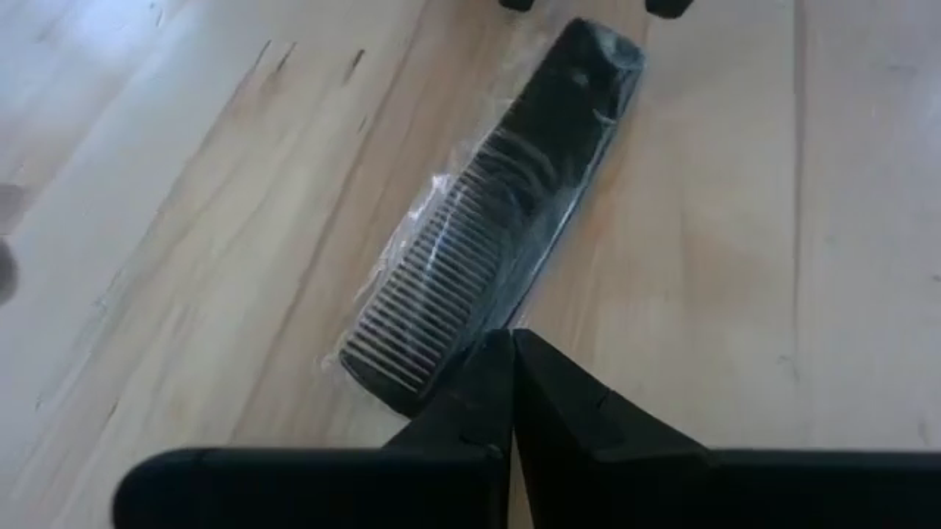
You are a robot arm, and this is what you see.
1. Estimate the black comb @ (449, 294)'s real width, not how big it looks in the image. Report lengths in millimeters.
Something like 30 millimeters.
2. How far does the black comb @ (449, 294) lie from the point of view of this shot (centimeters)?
I'd estimate 10.9 centimeters.
